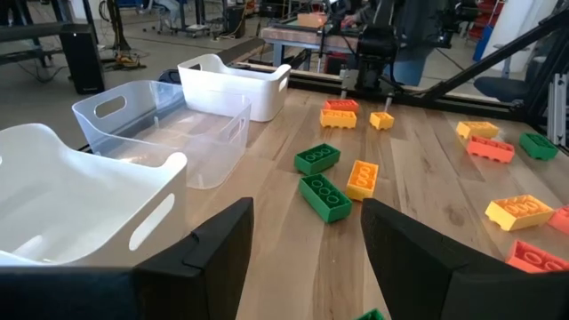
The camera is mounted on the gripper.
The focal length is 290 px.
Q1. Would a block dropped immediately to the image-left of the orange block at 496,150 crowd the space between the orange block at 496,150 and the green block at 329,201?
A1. Yes

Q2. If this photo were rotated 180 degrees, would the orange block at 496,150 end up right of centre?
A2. No

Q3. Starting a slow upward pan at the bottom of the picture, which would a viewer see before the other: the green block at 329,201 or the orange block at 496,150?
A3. The green block

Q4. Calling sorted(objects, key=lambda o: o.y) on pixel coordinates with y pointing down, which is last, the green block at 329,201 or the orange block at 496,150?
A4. The green block

